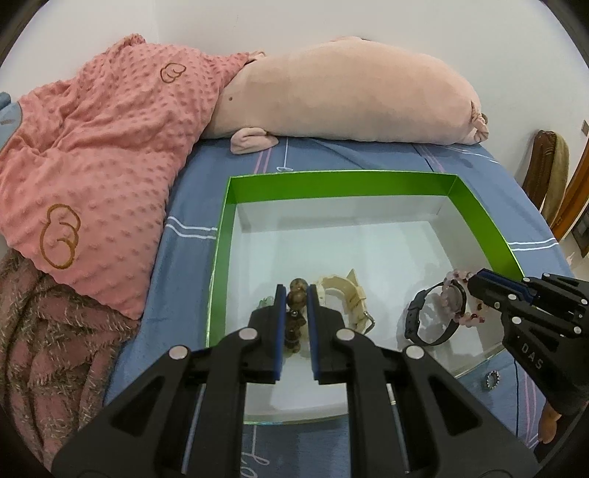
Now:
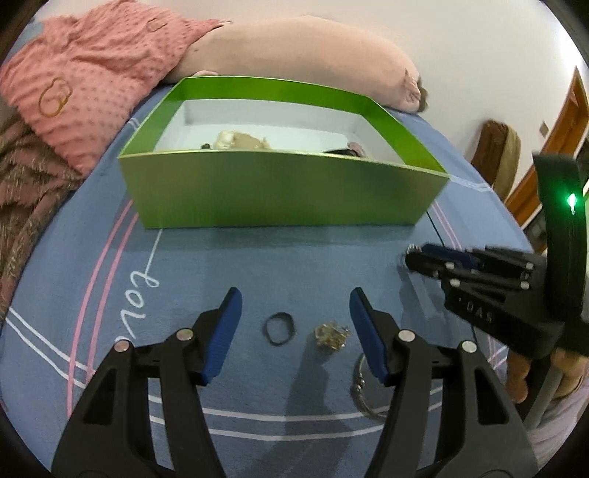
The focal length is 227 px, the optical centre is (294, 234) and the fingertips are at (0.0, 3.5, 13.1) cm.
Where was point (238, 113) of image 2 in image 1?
[301, 212]
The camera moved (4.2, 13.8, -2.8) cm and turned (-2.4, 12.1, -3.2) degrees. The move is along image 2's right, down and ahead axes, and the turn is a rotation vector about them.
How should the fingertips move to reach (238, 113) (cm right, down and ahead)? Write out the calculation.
In image 1: (301, 212)
Lens distortion: too large to triangulate
Depth ≈ 28.1 cm
Right of the camera ≈ -7.9 cm
Down from the camera ≈ -17.2 cm
From the fingertips = (right, down, depth) − fingertips = (-7.9, -17.2, 28.1) − (0.0, 3.5, 13.1) = (-7.9, -20.7, 15.0) cm
If I closed now, would that point be between the fingertips? no
